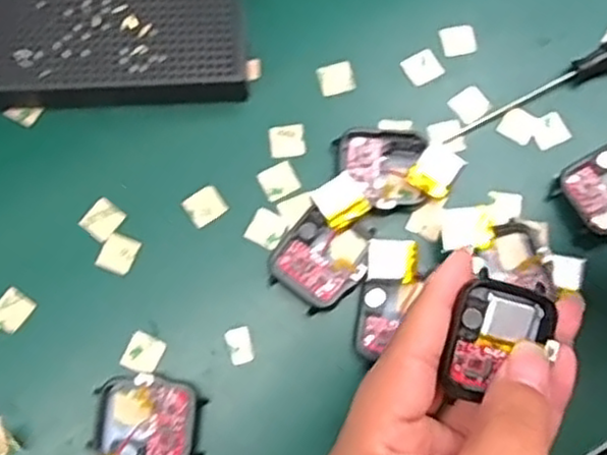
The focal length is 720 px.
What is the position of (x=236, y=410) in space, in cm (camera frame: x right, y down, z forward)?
(-3.0, 8.2, 32.4)

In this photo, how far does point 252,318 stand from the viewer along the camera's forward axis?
1.091 ft

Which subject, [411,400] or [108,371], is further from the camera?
[108,371]

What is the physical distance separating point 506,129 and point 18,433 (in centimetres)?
26.8

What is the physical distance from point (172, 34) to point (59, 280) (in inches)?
5.11

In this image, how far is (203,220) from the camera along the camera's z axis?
34.0cm

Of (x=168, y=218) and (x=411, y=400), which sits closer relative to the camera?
(x=411, y=400)

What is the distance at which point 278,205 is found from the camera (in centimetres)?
34.3

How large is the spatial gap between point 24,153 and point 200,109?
88 mm

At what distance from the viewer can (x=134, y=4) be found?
34.8 cm

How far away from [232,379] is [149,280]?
60mm

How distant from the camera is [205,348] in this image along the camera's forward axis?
0.330 metres

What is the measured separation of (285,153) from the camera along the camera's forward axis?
1.145 feet

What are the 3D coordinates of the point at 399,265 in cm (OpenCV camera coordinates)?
(4.3, 1.7, 32.2)

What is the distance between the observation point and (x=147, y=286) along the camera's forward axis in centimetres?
33.6

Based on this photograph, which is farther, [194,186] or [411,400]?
[194,186]

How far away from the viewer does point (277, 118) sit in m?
0.354

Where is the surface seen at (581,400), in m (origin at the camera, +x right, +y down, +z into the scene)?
(0.128, 0.079, 0.335)

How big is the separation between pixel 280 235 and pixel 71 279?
0.100m

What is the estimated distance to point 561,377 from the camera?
26.1 cm
